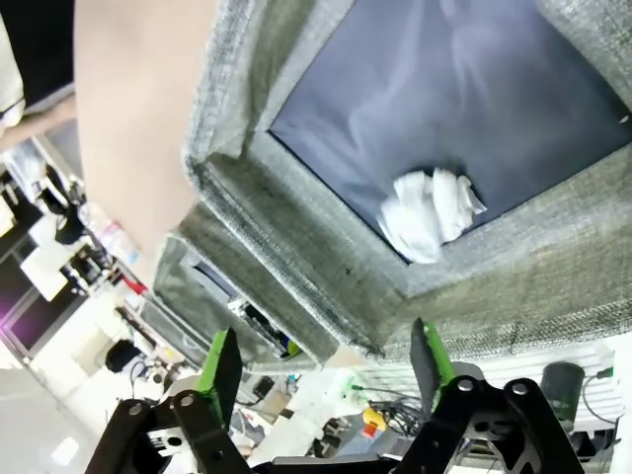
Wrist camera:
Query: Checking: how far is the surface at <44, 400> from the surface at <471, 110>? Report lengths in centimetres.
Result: 592.2 cm
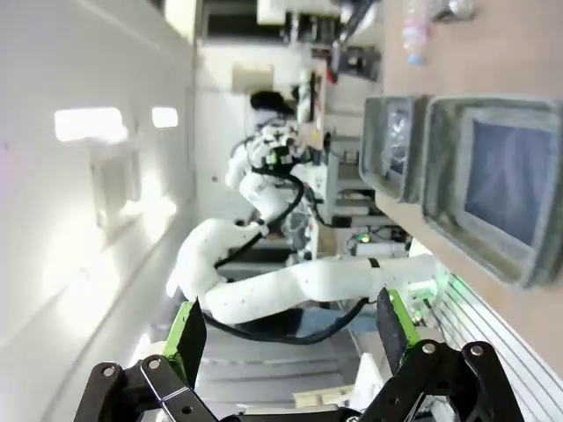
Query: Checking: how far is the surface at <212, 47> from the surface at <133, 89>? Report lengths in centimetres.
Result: 265.6 cm
